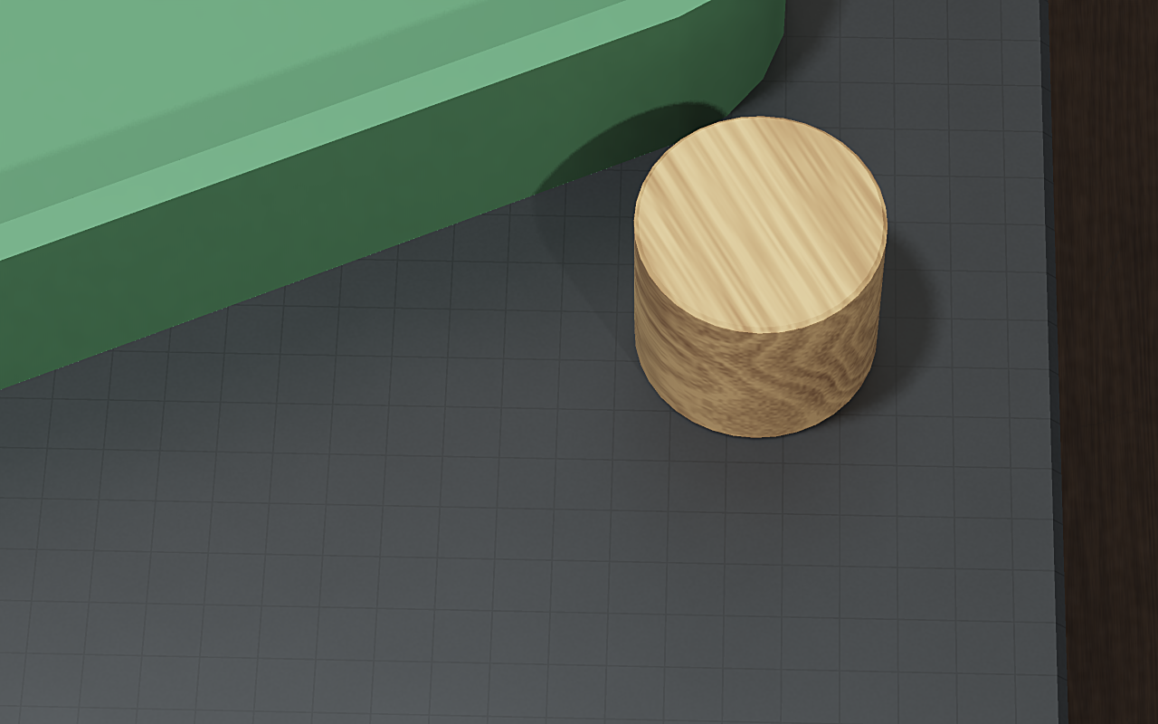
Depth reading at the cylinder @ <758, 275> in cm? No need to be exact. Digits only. 77
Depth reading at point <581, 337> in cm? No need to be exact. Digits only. 81
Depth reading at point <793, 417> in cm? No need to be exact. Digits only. 80
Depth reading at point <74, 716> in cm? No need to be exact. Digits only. 78
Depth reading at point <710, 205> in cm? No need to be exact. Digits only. 78
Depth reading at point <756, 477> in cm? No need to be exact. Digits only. 80
